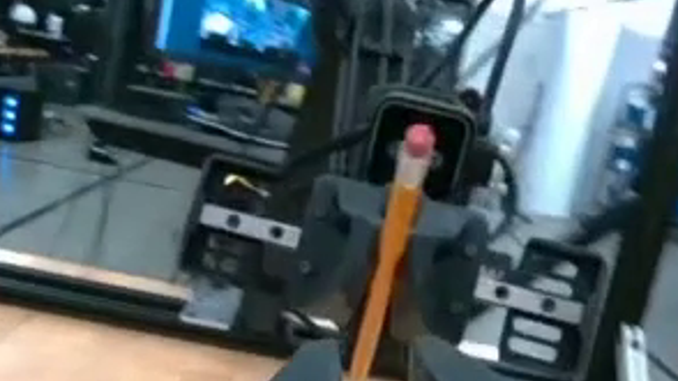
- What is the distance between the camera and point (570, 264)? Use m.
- It's roughly 0.338 meters from the lens.
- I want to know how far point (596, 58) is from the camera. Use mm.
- Roughly 4983 millimeters from the viewpoint.
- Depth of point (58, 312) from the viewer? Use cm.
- Its depth is about 74.9 centimeters.
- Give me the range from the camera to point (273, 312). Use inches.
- Approximately 30.8 inches.
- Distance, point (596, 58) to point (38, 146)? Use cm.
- Just about 389.5 centimeters.
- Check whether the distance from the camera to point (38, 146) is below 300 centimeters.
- no
